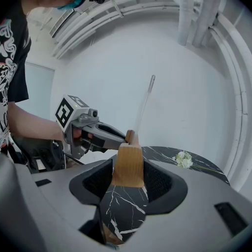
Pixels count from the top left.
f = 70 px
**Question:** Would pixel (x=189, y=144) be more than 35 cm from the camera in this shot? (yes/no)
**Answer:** Yes

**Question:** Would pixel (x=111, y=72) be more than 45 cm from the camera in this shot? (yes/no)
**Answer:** Yes

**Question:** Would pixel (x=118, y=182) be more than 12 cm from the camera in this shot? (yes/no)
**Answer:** No

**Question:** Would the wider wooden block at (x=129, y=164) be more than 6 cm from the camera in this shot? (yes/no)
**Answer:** Yes

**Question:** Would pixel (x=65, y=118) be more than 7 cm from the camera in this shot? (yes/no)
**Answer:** Yes

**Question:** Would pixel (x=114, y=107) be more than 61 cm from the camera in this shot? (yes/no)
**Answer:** Yes

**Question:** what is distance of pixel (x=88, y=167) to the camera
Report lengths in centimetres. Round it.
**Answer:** Approximately 7 cm

